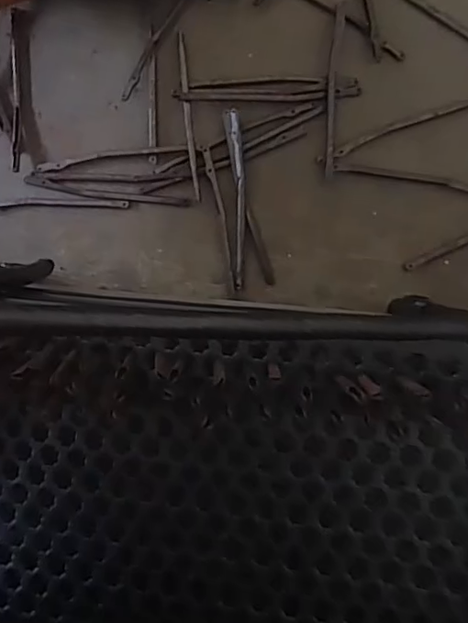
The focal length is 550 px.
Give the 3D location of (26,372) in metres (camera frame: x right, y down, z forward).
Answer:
(-0.081, 0.022, 0.209)

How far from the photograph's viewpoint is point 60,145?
0.302 metres

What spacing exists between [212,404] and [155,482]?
0.040 m

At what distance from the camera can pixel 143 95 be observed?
0.973ft

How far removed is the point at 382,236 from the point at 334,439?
126 mm

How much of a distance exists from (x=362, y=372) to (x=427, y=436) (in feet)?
0.111

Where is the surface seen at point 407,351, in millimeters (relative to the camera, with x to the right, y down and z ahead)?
(65, 12, 231)

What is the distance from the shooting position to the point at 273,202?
1.006 feet

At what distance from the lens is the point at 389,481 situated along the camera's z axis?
0.782ft

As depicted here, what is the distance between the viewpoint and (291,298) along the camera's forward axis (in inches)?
12.44

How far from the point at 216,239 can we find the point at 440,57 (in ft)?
0.512

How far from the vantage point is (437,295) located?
315mm

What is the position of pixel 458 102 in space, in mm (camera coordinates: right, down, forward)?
(118, -115, 302)

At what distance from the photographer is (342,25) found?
28.9 cm

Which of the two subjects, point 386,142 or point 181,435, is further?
point 386,142

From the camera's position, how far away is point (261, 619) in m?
0.245

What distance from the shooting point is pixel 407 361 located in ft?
0.760

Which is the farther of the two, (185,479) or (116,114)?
(116,114)

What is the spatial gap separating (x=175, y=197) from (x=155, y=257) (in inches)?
1.42

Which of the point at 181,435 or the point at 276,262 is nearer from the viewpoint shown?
the point at 181,435

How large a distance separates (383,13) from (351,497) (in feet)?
0.794
